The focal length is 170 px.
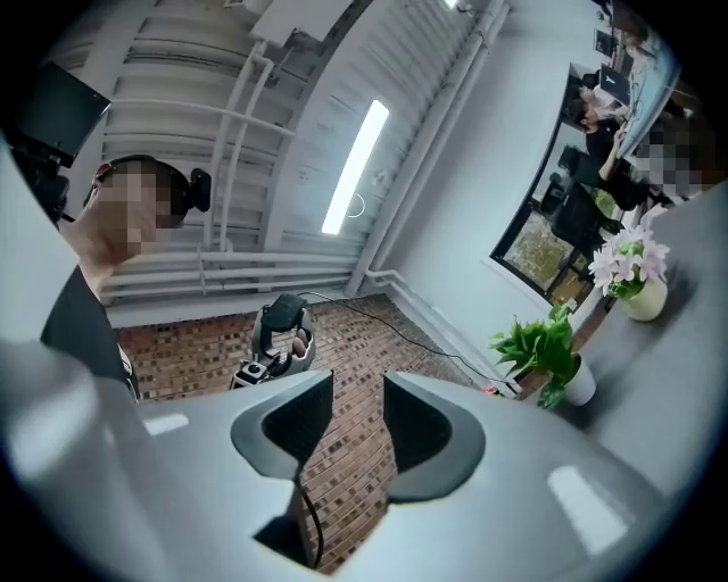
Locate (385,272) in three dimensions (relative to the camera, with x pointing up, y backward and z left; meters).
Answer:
(0.202, -2.378, -0.311)

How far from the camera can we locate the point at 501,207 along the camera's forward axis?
1.688m

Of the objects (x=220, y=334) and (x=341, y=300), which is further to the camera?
(x=341, y=300)

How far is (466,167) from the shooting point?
189.7 centimetres

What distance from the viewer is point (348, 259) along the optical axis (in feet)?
7.288

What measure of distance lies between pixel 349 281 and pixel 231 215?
163.5 centimetres

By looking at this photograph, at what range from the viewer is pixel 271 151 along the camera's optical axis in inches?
48.43

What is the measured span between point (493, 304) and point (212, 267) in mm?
3024

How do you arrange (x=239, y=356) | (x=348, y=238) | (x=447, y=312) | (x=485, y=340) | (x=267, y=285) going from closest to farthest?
(x=239, y=356) → (x=267, y=285) → (x=485, y=340) → (x=447, y=312) → (x=348, y=238)

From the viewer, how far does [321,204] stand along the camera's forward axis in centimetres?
191.0

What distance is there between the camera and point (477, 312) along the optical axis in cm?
194.2

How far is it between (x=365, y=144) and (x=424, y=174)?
1.025 meters

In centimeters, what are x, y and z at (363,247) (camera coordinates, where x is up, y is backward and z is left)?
(67.7, -289.8, -1.1)

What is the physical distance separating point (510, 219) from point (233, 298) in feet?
10.760

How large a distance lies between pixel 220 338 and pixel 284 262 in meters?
0.986

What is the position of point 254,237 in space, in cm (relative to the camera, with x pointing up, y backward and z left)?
(54.4, -166.1, 118.4)

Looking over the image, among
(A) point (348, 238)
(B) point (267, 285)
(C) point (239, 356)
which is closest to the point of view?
(C) point (239, 356)

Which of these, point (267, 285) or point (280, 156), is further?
point (267, 285)

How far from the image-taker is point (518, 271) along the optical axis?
5.726 feet

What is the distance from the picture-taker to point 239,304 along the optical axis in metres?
1.540

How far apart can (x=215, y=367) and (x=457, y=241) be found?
287.8 centimetres

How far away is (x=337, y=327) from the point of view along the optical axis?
1897 millimetres

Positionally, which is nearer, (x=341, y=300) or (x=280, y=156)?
(x=280, y=156)
